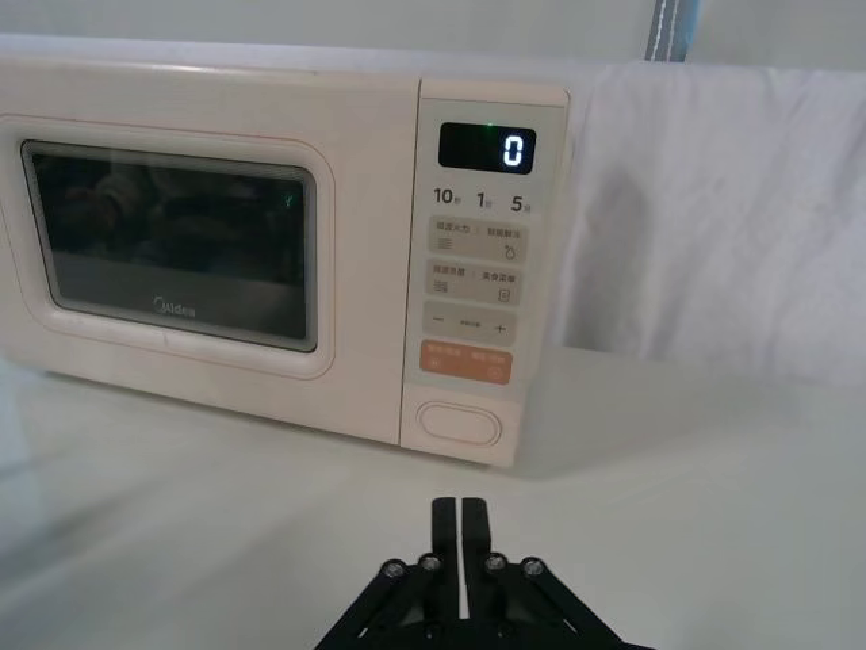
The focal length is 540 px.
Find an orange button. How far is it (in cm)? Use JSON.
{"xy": [466, 363], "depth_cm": 34.0}
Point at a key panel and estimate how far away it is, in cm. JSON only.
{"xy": [471, 291], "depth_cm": 32.1}
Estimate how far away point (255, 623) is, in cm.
26.0
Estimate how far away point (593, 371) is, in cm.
54.4
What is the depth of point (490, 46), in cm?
70.8
